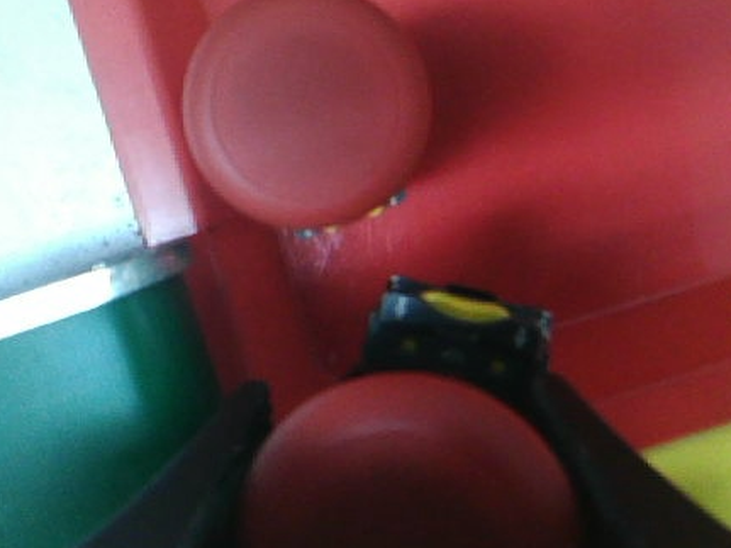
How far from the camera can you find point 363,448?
8.3 centimetres

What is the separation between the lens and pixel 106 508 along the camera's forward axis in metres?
0.144

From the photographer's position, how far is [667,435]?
183 mm

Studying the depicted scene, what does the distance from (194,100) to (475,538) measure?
3.21 inches

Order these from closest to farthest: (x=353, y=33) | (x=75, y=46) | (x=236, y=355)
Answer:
(x=353, y=33), (x=236, y=355), (x=75, y=46)

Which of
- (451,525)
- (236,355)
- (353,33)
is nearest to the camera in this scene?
(451,525)

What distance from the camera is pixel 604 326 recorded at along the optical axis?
0.204 metres

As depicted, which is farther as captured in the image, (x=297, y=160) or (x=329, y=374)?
(x=329, y=374)

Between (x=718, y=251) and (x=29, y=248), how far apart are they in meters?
0.170

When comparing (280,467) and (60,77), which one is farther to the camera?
(60,77)

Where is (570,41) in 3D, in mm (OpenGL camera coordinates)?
(52, 59, -207)

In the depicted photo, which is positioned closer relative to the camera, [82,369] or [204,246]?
[82,369]

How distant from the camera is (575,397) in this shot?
0.105 metres

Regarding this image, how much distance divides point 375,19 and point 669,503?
0.084m

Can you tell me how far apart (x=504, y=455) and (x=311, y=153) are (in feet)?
0.214

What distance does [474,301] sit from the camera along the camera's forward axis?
0.104 m

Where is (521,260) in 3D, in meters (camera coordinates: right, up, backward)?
(0.039, 0.003, -0.209)

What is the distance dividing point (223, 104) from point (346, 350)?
93 mm

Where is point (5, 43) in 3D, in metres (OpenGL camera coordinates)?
(-0.086, 0.056, -0.202)

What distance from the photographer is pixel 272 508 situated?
0.277ft

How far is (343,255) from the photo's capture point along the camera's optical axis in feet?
0.685

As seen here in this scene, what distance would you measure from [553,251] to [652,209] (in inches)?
1.08

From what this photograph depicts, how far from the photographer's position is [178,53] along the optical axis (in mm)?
182
